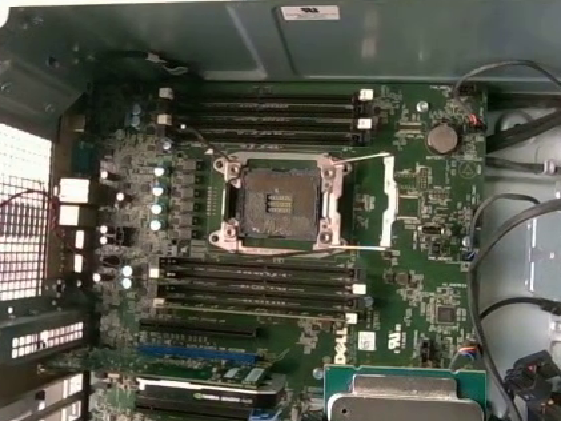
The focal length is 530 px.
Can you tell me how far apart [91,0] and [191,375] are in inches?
8.73

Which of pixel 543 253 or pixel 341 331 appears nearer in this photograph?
pixel 543 253

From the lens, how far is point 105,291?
1.336 ft

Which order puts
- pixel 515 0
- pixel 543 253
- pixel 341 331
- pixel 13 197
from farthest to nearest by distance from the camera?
pixel 341 331
pixel 13 197
pixel 543 253
pixel 515 0

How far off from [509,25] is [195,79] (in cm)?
22.4

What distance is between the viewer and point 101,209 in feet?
1.34

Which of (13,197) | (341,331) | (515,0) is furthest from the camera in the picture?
(341,331)

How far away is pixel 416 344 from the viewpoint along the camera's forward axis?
36.9cm

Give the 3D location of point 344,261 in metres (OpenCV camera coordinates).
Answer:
(0.046, 0.037, 0.380)

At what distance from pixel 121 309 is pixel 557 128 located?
351mm

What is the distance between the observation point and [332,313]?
0.38 m

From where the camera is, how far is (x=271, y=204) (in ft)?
1.28

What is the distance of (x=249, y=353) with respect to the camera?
385 mm

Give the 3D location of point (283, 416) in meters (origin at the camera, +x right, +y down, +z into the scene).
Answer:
(0.002, 0.150, 0.378)

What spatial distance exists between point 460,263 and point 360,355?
0.10 metres

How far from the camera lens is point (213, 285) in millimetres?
392

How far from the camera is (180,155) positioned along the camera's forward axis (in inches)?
15.92

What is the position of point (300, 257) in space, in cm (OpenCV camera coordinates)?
(1.4, 3.5, 38.4)

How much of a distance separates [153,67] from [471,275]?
0.872 ft

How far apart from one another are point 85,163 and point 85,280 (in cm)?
9.1

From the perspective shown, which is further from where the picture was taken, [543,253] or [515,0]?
[543,253]

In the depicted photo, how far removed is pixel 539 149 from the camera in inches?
15.10

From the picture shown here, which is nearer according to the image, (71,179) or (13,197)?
(13,197)
